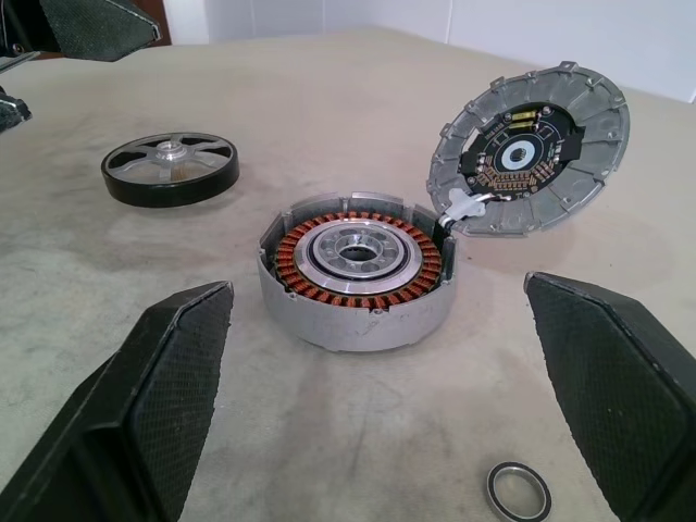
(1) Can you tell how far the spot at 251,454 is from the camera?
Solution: around 13.7 cm
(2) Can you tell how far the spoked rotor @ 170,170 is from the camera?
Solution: around 28.1 cm
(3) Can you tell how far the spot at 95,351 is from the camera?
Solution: around 17.1 cm
